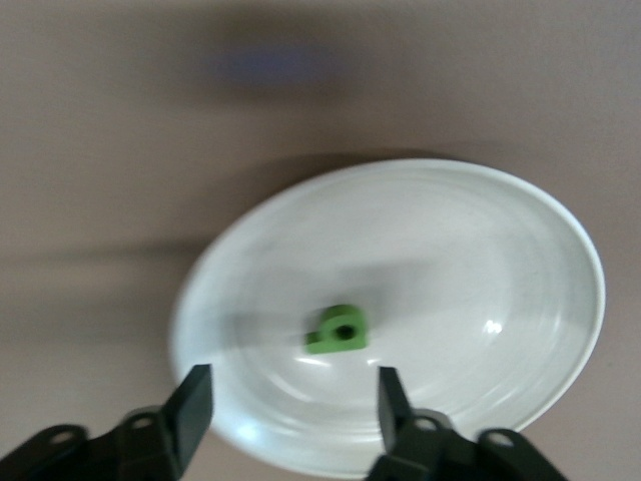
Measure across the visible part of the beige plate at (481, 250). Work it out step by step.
Actual size ~ 18.9 cm
Edges: (175, 376), (595, 250)
Size in pixels = sqrt((595 - 175)**2 + (376 - 250)**2) = 438 px
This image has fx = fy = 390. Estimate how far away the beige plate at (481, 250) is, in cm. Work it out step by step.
Depth = focal length * actual size / size in pixels = 390 * 18.9 / 438 = 16.8 cm
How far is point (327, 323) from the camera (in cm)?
18.7
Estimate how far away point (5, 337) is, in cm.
19.7
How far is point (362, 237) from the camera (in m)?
0.171
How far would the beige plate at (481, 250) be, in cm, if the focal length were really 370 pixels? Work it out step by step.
Depth = focal length * actual size / size in pixels = 370 * 18.9 / 438 = 16.0 cm
